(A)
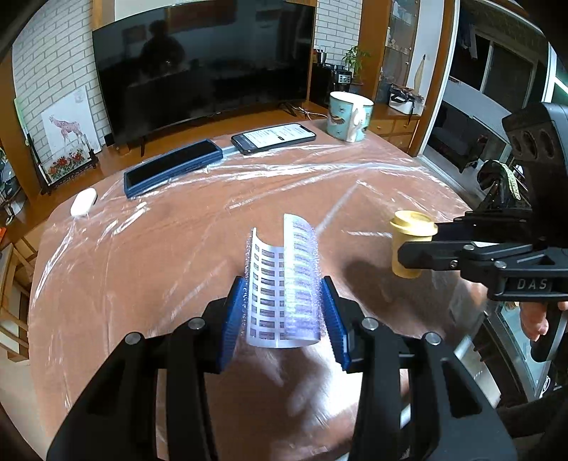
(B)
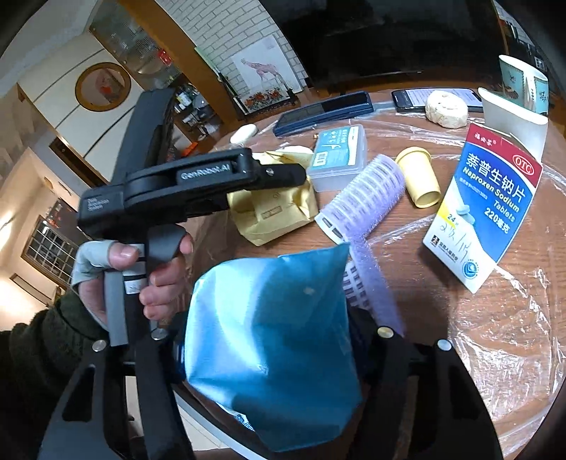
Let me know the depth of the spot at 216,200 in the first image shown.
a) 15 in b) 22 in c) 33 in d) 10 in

d) 10 in

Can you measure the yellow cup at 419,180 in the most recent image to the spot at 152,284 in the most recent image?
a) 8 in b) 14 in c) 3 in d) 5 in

a) 8 in

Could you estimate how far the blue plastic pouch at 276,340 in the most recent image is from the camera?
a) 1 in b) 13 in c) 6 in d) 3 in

d) 3 in

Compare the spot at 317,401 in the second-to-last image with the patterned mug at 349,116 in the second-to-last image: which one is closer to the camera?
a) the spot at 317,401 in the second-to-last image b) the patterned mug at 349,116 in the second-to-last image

a) the spot at 317,401 in the second-to-last image

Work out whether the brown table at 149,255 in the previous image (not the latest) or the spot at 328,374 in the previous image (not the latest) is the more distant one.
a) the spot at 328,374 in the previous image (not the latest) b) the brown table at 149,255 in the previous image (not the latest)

b) the brown table at 149,255 in the previous image (not the latest)

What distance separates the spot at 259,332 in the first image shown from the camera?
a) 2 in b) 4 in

b) 4 in

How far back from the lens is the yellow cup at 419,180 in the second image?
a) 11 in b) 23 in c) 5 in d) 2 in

c) 5 in

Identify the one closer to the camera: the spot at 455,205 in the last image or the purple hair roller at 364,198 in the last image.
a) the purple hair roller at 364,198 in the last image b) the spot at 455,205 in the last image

b) the spot at 455,205 in the last image

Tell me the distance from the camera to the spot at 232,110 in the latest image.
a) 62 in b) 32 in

a) 62 in

